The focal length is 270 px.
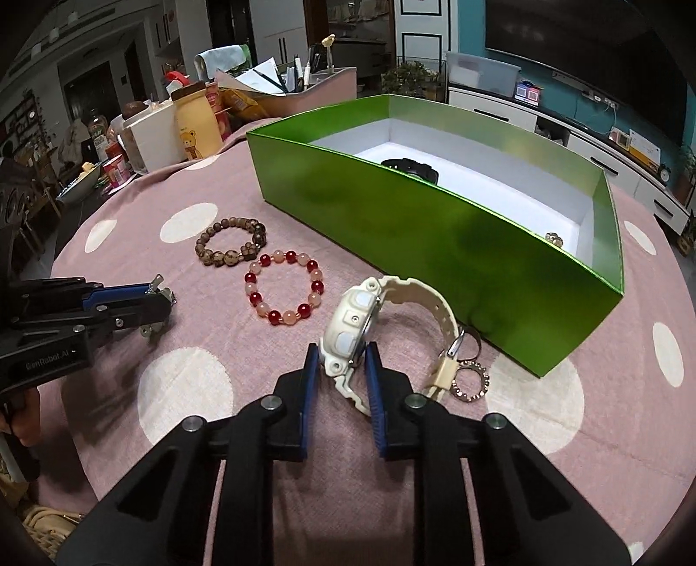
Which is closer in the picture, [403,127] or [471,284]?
[471,284]

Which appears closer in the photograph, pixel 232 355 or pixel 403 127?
pixel 232 355

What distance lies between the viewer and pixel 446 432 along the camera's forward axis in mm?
61

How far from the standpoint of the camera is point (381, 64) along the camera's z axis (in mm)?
2834

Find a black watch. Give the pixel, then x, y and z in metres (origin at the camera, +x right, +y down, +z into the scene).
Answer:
(408, 166), at (0.065, -0.117, 0.247)

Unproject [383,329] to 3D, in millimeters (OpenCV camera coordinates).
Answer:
(22, 26, 147)

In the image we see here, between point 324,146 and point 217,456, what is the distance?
0.287 meters

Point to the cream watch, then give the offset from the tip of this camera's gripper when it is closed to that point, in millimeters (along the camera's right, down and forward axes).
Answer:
(349,333), offset (1, -17, -28)

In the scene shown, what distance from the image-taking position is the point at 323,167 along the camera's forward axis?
15.2 cm

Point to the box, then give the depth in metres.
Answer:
(435, 235), 0.122 metres

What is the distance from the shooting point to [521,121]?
116.0 centimetres

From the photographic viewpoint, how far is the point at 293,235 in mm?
208

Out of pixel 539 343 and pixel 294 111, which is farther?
pixel 294 111

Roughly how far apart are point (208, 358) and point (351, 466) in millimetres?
100

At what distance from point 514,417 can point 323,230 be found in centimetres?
17.7

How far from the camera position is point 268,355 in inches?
5.52

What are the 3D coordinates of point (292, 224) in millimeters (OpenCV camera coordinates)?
(-43, -49, 219)

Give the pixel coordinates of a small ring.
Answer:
(554, 238)

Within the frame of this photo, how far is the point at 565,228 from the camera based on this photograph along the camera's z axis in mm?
195

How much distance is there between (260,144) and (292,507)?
0.240 metres

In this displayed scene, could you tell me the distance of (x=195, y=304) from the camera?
6.62 inches
